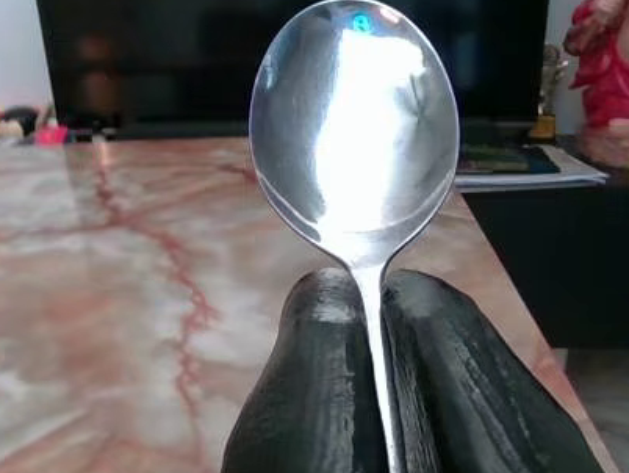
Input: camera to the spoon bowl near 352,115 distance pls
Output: Somewhere near 121 millimeters.
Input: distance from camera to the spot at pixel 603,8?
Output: About 1116 millimeters from the camera.
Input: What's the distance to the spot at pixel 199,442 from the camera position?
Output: The depth is 255 millimeters.
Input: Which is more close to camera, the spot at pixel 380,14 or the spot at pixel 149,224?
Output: The spot at pixel 380,14 is nearer the lens.
